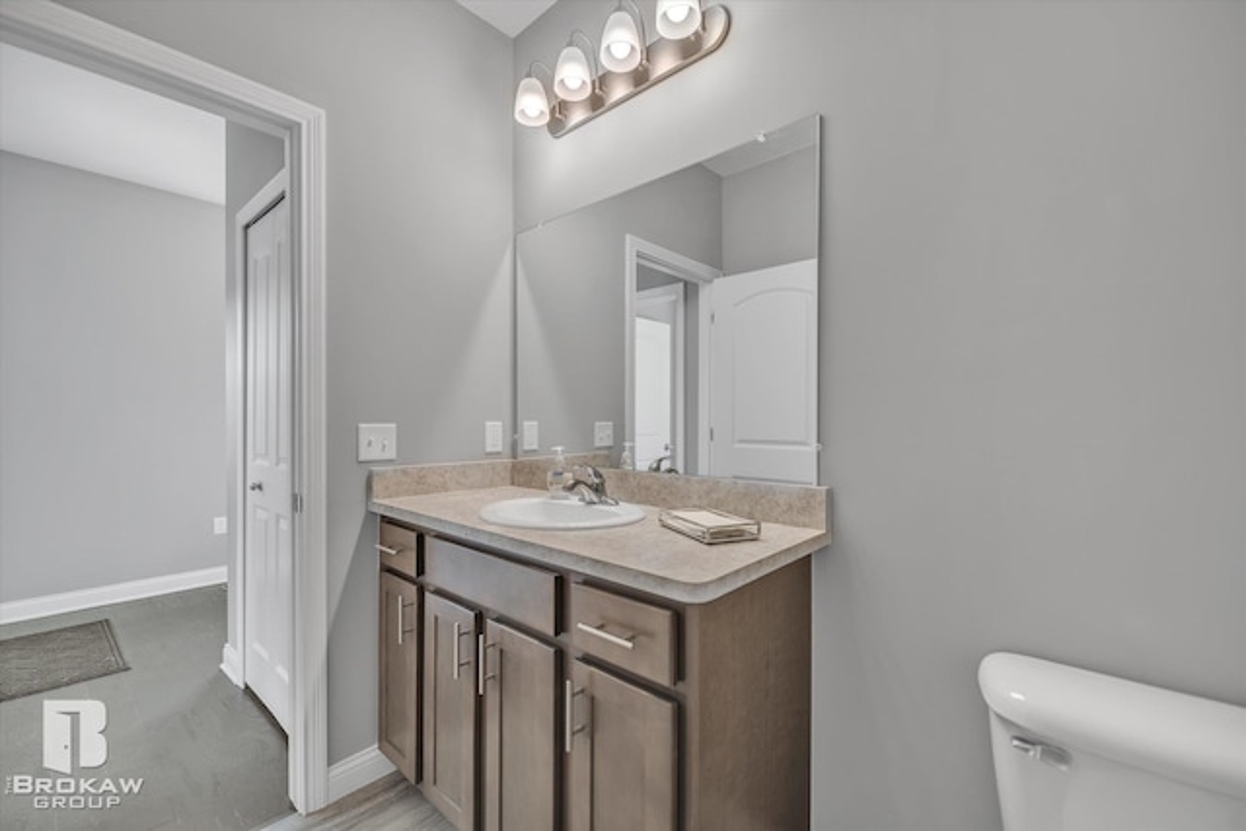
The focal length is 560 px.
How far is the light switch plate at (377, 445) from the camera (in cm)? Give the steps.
Endpoints: (357, 442), (397, 442)
Actual span ≈ 12.4 cm
Span in the image = 397 − 357 = 40 px
Distance from the camera = focal length × actual span ÷ span in the image = 560 × 12.4 ÷ 40 = 173.6 cm
